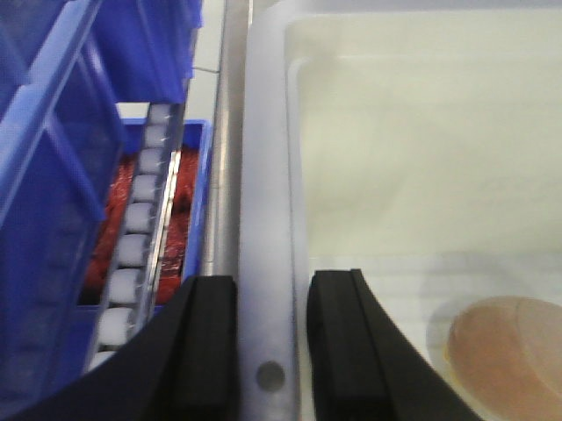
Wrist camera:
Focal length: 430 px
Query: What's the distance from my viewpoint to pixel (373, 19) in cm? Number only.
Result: 18.0
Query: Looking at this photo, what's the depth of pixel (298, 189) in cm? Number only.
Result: 14.4
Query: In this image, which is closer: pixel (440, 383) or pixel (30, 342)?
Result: pixel (440, 383)
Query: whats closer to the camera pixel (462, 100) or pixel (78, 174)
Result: pixel (462, 100)
